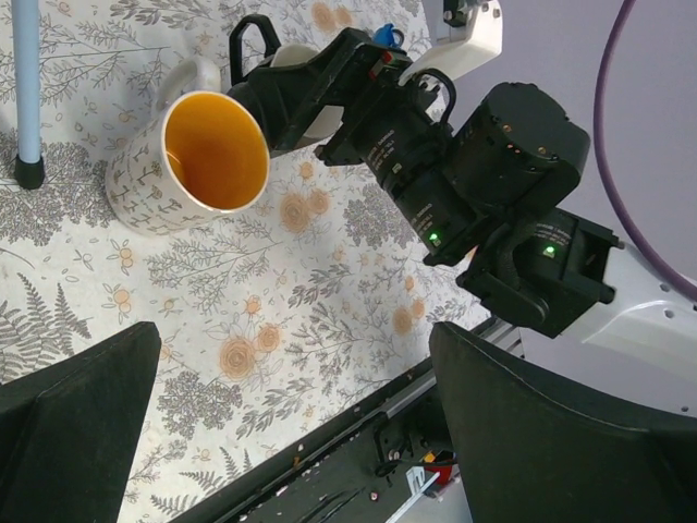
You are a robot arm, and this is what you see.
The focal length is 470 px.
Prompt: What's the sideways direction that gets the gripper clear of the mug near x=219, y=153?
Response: Right

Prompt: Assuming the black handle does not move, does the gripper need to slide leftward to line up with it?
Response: Yes

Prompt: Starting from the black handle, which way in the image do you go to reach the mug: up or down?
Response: Down

